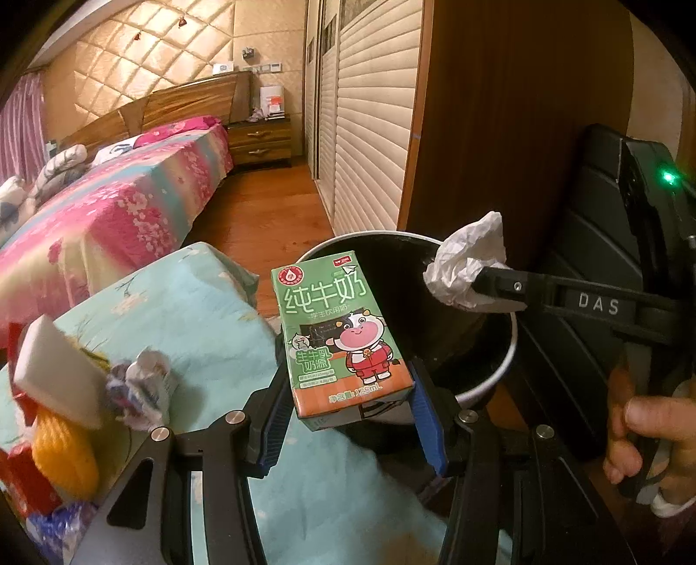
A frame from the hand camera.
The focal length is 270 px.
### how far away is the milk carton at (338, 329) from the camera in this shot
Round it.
Somewhere near 0.11 metres.

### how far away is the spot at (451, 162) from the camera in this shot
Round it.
Somewhere near 0.36 metres.

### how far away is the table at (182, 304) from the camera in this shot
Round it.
Somewhere near 0.24 metres.

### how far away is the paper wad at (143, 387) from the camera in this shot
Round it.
Somewhere near 0.13 metres.

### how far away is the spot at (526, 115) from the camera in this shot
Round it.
Somewhere near 0.31 metres.

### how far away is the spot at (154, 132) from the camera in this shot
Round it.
Somewhere near 1.33 metres.

